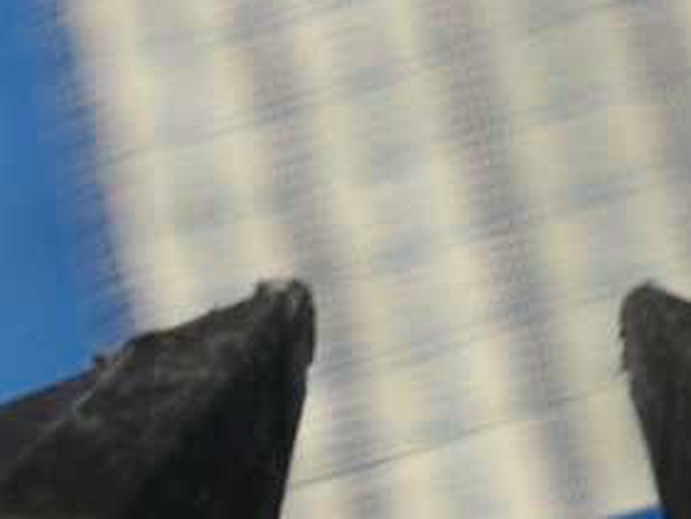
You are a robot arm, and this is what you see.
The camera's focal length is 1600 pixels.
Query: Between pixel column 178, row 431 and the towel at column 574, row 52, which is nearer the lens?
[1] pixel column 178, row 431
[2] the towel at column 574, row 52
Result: [1] pixel column 178, row 431
